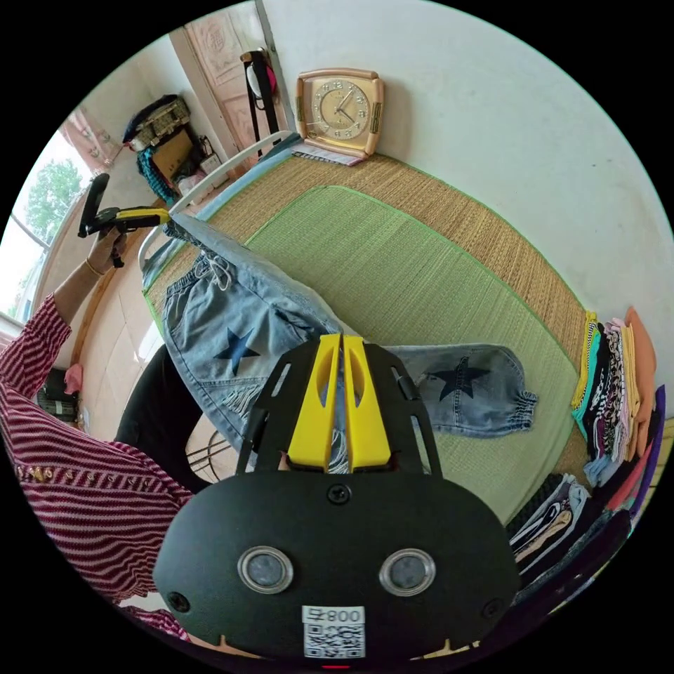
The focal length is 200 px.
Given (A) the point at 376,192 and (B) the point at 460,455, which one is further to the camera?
(A) the point at 376,192

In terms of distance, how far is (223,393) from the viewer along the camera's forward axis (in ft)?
1.351

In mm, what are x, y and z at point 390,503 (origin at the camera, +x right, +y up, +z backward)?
(14, -44, -43)

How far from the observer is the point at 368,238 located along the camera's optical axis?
20.00 inches

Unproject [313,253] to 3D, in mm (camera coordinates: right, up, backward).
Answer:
(-75, 241, -503)

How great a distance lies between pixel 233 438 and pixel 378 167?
38.74 inches

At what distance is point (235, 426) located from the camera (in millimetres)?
395

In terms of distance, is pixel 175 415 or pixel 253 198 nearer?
pixel 175 415

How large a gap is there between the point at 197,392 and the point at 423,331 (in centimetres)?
56.8

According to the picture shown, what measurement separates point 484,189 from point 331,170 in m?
0.566

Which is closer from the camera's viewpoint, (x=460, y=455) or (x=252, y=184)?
(x=460, y=455)

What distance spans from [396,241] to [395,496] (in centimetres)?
57.8

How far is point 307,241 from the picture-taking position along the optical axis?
51.5 cm

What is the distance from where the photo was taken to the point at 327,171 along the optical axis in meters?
0.583

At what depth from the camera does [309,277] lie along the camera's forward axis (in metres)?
0.486

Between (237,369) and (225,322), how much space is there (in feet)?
0.418

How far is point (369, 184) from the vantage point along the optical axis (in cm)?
55.5

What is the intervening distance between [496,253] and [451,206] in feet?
0.723

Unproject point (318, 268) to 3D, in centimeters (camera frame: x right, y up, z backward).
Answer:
(-5.9, 19.3, -49.2)

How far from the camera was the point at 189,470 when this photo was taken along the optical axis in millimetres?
376

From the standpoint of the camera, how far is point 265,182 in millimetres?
600
